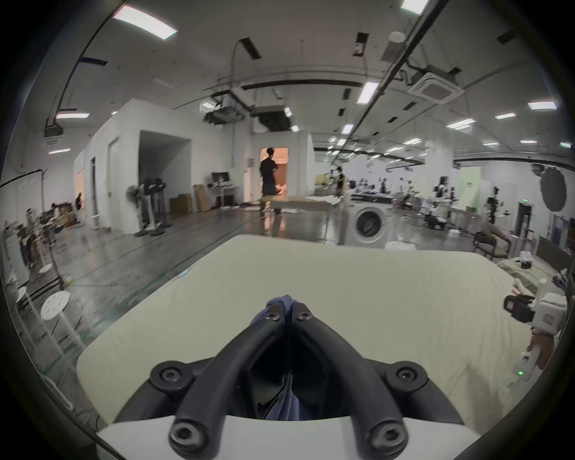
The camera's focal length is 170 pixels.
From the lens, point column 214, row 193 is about 18.8 feet away.
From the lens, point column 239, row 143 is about 19.6 feet away.
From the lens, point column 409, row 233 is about 11.1 feet away.
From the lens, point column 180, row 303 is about 1.5 feet away.
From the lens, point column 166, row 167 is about 14.9 feet away.
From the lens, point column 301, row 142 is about 20.9 feet away.
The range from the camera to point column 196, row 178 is 15.8 feet.
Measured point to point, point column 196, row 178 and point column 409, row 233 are 20.6 feet apart.
